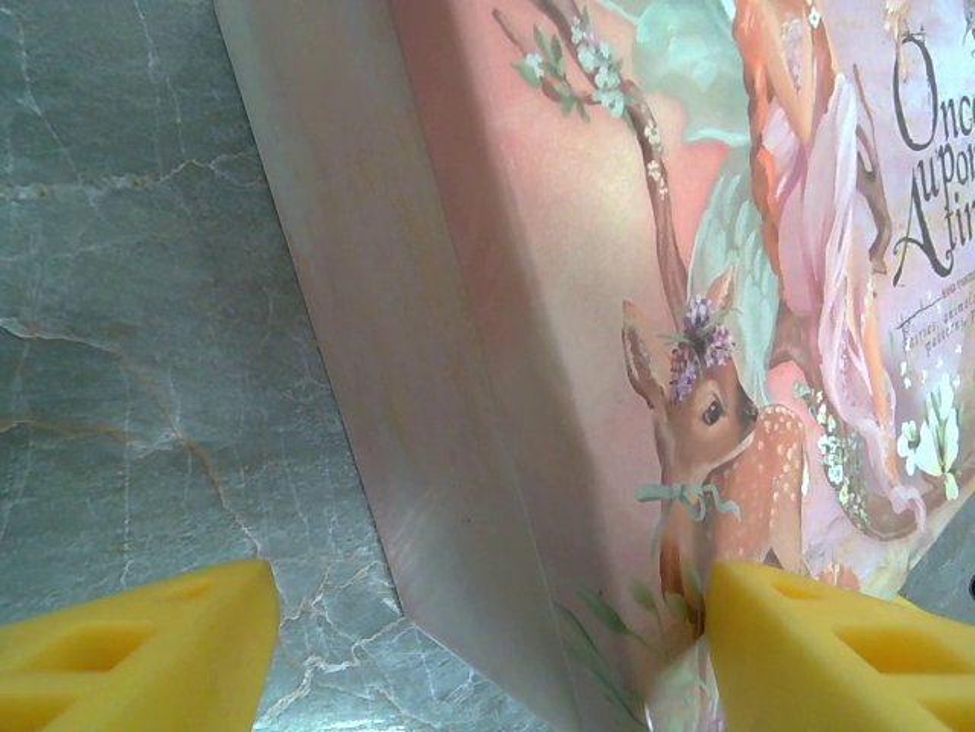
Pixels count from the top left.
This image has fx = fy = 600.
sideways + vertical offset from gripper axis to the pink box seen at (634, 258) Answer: right 0.8 inches and up 2.0 inches
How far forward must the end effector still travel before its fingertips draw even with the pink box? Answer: 0.5 inches
